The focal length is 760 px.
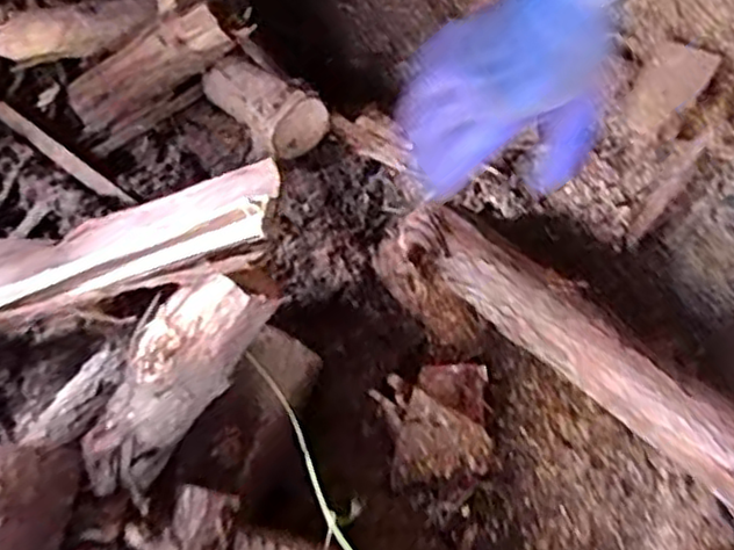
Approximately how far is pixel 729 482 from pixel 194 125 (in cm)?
73.9

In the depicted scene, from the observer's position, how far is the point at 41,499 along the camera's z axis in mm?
625

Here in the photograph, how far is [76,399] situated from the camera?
0.78 meters

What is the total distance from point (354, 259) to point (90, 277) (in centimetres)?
28.1

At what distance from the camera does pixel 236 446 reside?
0.68m

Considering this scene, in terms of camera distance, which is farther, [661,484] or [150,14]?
[150,14]

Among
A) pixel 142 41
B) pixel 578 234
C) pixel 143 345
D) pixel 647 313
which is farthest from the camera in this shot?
pixel 142 41

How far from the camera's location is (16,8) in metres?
1.07

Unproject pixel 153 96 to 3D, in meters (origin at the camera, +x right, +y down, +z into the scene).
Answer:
(-0.245, -0.211, 0.989)

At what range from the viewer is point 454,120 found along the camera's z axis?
1.587 feet

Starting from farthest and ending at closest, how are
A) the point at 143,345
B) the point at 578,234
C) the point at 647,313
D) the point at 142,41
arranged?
the point at 142,41
the point at 578,234
the point at 647,313
the point at 143,345

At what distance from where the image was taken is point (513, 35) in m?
0.46

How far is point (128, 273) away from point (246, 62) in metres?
0.36

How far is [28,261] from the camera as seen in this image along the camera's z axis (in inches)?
30.54

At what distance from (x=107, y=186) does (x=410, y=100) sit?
21.48 inches

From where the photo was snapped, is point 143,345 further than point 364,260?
No

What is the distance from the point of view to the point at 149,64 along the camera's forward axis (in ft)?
3.09

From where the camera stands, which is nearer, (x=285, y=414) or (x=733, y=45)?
(x=285, y=414)

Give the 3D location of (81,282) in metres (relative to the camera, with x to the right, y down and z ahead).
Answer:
(-0.227, 0.009, 0.677)

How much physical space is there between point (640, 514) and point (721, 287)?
0.802 feet

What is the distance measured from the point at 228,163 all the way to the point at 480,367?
412 millimetres

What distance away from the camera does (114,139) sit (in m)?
0.99

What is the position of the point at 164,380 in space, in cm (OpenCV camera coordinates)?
(-15.6, 8.6, 64.0)
